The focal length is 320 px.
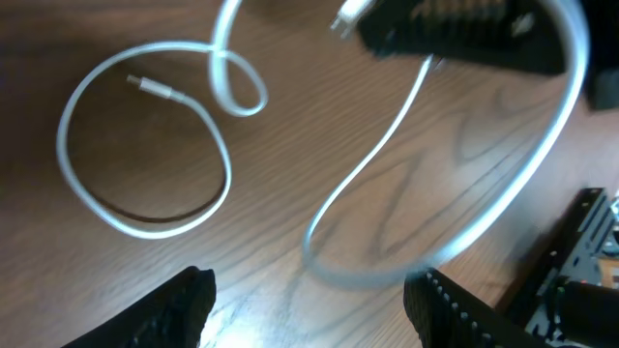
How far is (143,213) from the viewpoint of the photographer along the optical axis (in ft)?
0.604

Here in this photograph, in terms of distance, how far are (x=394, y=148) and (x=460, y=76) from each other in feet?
0.422

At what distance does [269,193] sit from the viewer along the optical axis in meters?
0.222

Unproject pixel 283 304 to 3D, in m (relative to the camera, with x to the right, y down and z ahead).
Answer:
(-0.020, 0.092, 0.221)

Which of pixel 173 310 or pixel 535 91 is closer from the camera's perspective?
pixel 173 310

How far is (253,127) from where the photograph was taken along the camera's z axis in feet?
0.723

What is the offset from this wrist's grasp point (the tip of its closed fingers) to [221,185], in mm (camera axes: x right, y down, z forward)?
(-58, -27, 112)

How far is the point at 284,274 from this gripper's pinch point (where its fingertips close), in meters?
0.134

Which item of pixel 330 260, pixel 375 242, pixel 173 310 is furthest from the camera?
pixel 375 242

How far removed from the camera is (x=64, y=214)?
0.166m

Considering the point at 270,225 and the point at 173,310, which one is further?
the point at 270,225

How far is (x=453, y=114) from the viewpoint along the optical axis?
32.3cm

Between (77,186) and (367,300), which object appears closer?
(77,186)

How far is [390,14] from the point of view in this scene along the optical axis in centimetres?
12.5

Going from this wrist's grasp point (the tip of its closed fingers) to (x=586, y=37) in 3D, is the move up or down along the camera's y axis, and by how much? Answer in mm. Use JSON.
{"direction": "up", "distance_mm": 75}

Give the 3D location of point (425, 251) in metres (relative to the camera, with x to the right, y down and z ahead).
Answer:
(0.105, 0.072, 0.290)

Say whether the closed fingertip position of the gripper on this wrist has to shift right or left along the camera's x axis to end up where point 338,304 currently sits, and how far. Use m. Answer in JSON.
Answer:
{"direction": "right", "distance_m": 0.022}

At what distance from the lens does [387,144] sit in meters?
0.277

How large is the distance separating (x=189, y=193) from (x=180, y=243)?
0.100ft

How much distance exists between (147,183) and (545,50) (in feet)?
0.657

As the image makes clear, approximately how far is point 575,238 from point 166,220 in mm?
458

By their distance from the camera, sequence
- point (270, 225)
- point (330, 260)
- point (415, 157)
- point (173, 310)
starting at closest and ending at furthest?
point (173, 310), point (270, 225), point (330, 260), point (415, 157)

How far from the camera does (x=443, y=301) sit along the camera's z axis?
77 millimetres

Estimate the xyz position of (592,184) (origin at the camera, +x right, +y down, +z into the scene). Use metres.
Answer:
(0.418, 0.014, 0.463)

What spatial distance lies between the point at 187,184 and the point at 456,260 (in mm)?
261

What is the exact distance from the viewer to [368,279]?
0.257 metres
